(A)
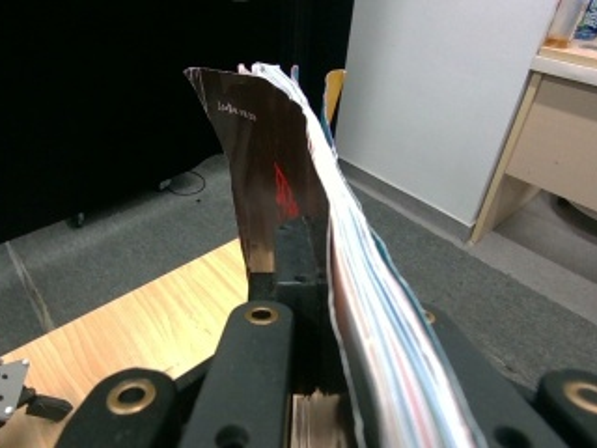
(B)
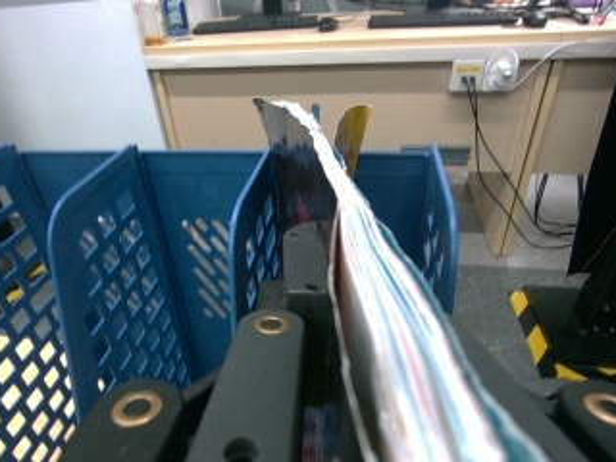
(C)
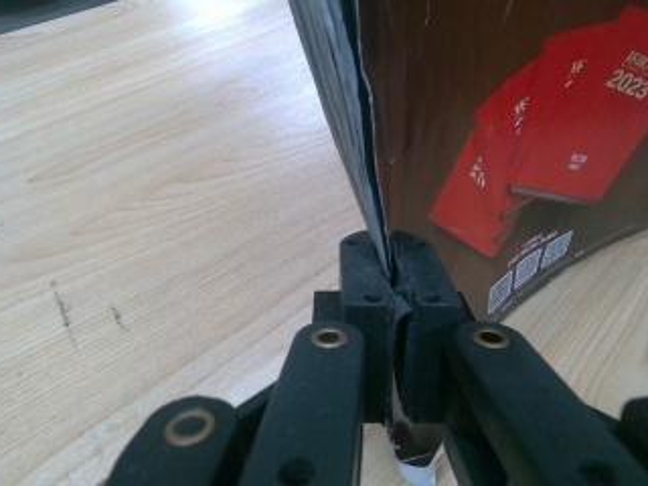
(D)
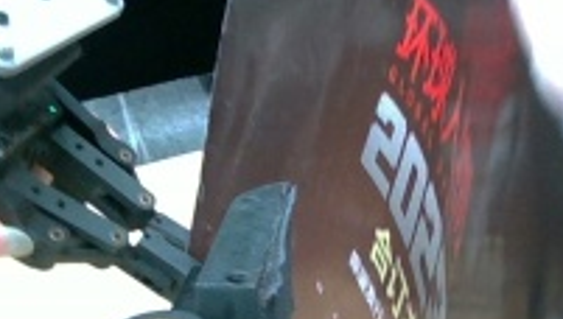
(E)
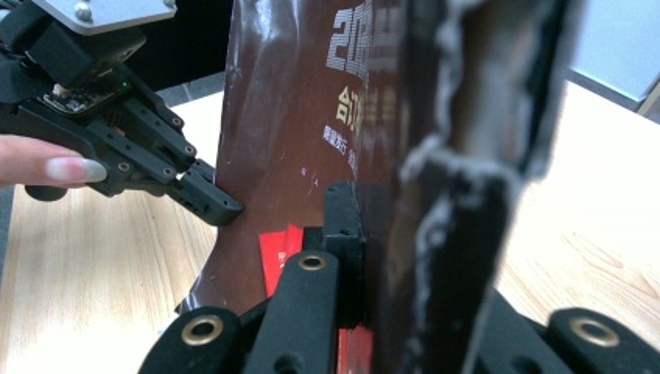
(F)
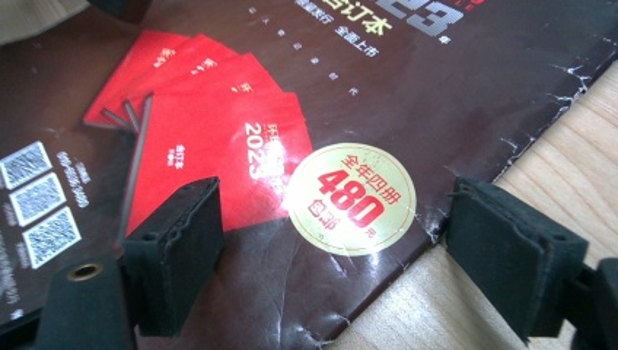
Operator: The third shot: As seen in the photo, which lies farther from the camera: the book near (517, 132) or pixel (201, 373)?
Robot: Pixel (201, 373).
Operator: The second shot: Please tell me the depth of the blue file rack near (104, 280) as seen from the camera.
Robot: 0.21 metres.
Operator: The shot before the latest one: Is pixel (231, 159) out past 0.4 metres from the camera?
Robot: No.
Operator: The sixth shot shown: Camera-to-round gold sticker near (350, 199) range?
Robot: 0.11 metres.
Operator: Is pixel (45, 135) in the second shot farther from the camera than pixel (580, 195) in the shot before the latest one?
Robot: Yes.
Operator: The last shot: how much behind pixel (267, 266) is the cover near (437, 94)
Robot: 0.04 metres.
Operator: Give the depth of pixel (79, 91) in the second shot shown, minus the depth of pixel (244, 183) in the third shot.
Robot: 1.10 metres.
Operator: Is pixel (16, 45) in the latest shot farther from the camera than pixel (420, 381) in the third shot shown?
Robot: Yes.
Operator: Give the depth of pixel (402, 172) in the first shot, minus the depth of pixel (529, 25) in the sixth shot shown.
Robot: 1.60 metres.
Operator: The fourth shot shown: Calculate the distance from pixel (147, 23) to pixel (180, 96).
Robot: 0.31 metres.
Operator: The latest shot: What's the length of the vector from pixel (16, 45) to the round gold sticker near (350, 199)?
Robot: 0.19 metres.
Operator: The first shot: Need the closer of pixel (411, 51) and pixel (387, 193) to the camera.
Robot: Pixel (411, 51).
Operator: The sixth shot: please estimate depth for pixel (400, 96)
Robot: 0.13 metres.
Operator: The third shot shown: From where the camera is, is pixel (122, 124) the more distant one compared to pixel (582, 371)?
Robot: Yes.
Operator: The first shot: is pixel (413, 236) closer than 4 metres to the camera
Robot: Yes.
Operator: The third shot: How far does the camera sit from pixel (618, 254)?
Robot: 0.23 metres.
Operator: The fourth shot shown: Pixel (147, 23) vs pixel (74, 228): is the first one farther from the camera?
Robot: Yes.
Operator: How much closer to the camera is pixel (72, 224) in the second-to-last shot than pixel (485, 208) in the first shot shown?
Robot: 1.24 metres.
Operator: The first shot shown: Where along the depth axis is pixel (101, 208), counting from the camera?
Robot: 1.73 metres.
